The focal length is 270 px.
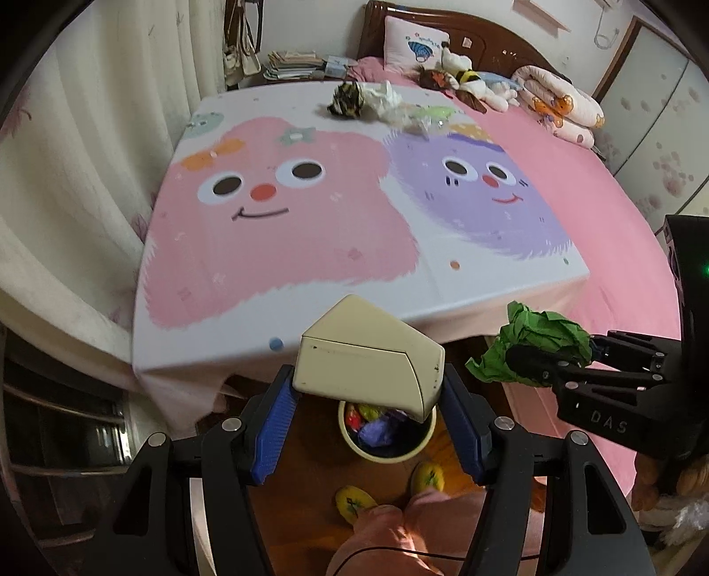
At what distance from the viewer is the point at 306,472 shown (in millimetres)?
718

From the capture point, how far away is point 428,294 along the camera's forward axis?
288mm

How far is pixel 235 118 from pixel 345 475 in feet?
3.244

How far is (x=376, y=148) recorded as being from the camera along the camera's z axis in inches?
15.65

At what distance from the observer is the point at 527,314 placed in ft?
0.552

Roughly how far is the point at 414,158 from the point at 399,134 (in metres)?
0.082

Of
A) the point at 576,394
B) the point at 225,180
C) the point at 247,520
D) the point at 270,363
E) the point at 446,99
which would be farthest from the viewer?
the point at 446,99

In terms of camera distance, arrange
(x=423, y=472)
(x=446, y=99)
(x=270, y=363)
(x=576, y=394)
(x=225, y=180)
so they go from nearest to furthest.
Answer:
1. (x=576, y=394)
2. (x=270, y=363)
3. (x=225, y=180)
4. (x=446, y=99)
5. (x=423, y=472)

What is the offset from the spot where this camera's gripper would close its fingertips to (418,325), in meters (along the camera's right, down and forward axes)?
(0.054, -0.010, 0.159)

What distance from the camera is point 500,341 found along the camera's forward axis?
17.8cm

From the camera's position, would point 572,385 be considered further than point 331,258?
No

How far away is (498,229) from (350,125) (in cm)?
32.2

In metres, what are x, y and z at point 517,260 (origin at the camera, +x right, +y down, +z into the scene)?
(0.209, -0.060, 0.338)

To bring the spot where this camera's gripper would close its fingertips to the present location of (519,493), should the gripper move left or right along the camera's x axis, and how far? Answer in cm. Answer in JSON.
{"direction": "right", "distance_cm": 3.6}

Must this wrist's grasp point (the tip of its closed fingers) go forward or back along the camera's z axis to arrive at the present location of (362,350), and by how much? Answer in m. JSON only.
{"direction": "back", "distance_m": 0.033}

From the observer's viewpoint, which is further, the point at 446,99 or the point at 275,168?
the point at 446,99

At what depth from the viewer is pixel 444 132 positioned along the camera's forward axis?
0.473 metres

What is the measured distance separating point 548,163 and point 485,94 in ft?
1.721

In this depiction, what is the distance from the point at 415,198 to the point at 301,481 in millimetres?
826

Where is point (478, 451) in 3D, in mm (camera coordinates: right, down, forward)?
(32, 43, 66)

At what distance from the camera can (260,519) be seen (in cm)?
60.8

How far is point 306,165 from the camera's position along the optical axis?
35.3 cm

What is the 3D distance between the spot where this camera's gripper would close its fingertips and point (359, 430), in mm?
700

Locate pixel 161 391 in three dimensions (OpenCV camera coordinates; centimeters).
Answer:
(-23.9, 10.2, 23.5)

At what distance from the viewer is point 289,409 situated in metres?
0.094

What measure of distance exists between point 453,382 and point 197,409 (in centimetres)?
35.9

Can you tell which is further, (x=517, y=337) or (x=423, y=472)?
(x=423, y=472)
